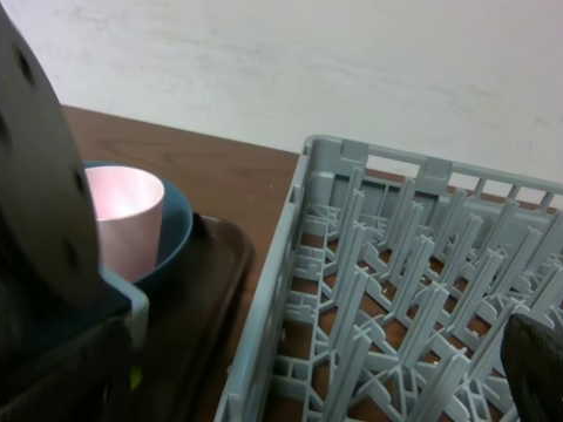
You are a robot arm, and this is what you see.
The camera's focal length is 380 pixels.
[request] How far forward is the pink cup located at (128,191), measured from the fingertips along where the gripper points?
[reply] 20.7 cm
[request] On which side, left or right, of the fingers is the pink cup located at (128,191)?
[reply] Left
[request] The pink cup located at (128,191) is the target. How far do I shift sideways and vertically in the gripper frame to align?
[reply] Left 14.5 cm and down 4.1 cm
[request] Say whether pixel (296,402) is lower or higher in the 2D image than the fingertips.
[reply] Lower
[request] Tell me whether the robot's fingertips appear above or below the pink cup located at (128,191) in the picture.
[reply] Below
